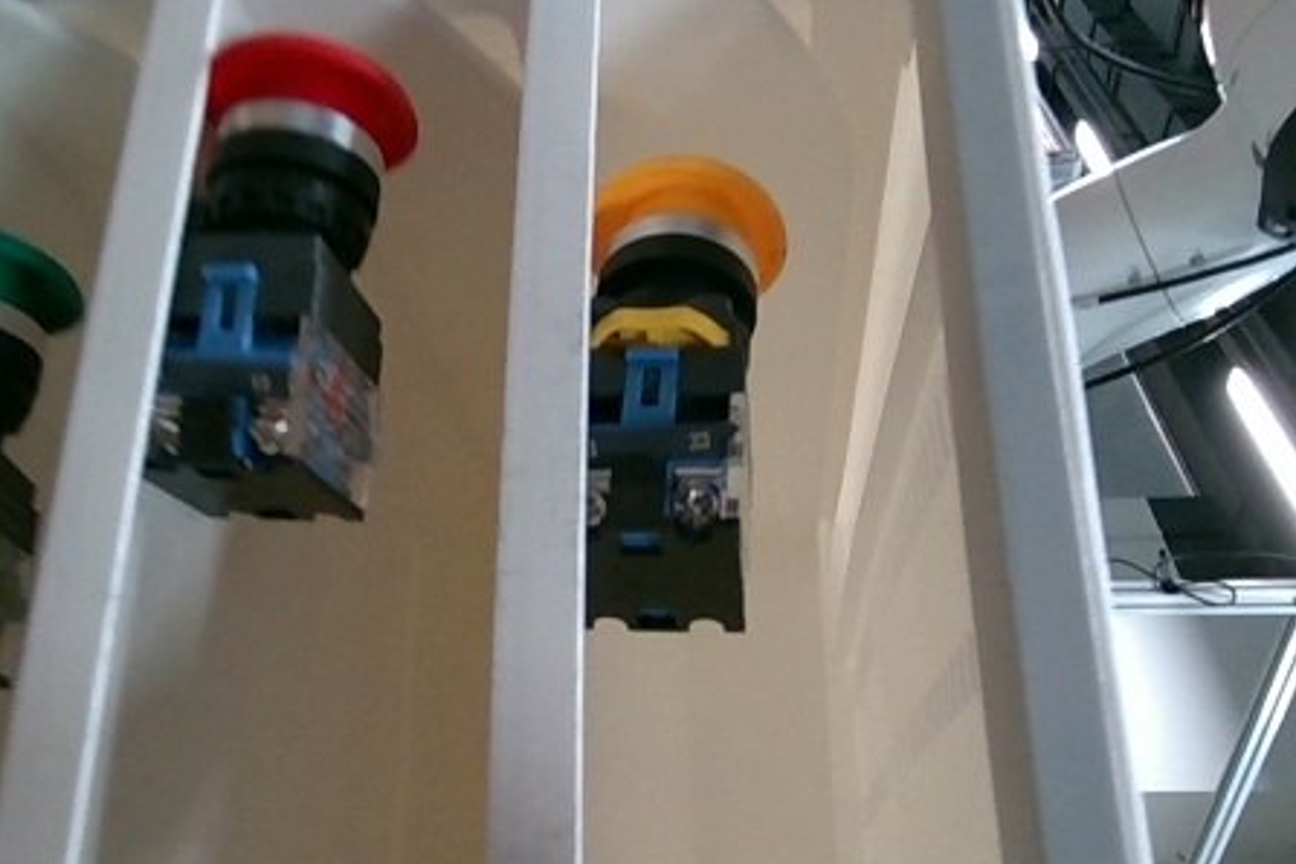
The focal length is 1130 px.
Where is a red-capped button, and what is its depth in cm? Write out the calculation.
Position in the image: (326, 73)
Edge pixels: (214, 70), (417, 116)
Span in pixels = √((417 − 214)² + (116 − 70)²) = 208 px
Actual span ≈ 3.4 cm
Depth = focal length × actual span ÷ span in pixels = 1130 × 3.4 ÷ 208 = 18.5 cm
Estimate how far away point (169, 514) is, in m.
0.174
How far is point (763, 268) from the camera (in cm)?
19.8
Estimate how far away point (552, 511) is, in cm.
15.3
